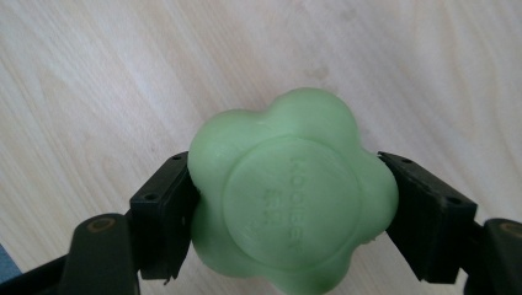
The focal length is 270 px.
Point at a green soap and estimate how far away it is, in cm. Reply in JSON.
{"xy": [299, 193], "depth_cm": 6.7}
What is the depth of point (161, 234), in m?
0.067
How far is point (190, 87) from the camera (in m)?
0.133
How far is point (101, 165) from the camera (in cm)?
13.5
